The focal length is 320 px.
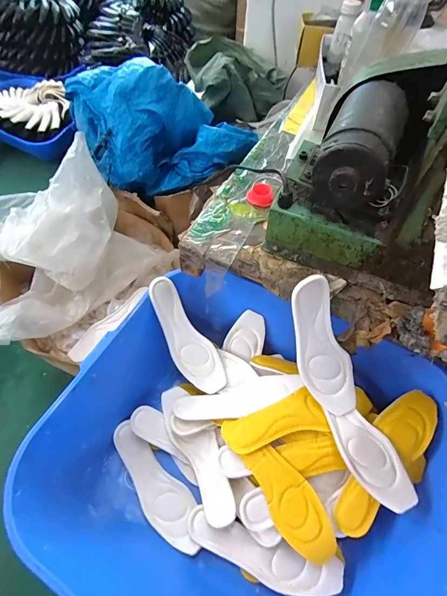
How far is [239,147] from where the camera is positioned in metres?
0.89

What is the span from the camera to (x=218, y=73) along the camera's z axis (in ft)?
3.43

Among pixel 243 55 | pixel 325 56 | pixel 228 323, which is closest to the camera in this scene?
pixel 228 323

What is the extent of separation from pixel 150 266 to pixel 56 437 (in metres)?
0.43

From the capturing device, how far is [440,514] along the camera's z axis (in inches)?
17.62

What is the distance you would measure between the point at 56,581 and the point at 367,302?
1.752 feet

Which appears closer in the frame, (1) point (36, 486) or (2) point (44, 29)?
(1) point (36, 486)

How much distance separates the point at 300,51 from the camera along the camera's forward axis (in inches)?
34.88

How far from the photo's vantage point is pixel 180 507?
56.3cm

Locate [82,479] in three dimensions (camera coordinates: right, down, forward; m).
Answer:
(-0.232, 0.297, 0.531)

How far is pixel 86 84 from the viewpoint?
2.638 ft

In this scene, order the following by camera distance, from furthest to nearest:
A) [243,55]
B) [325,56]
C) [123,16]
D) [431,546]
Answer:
[123,16] → [243,55] → [325,56] → [431,546]

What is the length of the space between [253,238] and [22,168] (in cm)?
190.0

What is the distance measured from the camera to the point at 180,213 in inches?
34.48

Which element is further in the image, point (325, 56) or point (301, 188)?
point (325, 56)

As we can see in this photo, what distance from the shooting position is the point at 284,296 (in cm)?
48.1

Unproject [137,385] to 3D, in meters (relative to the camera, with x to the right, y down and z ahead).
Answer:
(-0.172, 0.175, 0.646)

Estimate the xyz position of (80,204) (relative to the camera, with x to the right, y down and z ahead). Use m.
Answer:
(-0.329, -0.214, 0.741)

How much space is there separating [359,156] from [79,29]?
245.3 cm

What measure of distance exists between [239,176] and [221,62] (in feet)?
2.28

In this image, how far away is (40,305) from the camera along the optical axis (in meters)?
0.73

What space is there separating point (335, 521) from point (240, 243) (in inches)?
17.94

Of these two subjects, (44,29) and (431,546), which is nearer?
(431,546)
